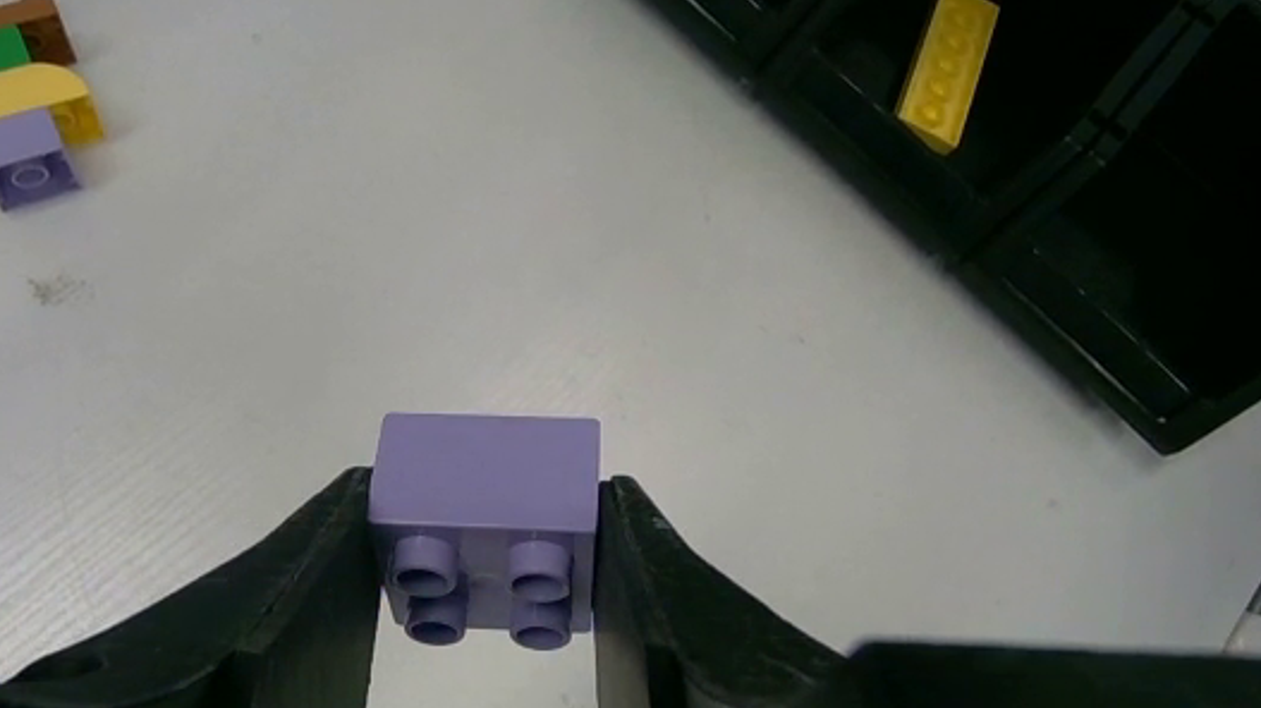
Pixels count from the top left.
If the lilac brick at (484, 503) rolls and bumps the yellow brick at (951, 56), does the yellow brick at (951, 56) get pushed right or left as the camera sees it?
right
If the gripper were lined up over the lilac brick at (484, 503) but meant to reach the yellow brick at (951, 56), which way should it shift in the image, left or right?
right
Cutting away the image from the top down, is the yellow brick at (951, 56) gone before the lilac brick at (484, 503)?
yes
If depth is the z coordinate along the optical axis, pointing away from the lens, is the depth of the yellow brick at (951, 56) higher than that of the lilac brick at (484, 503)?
yes
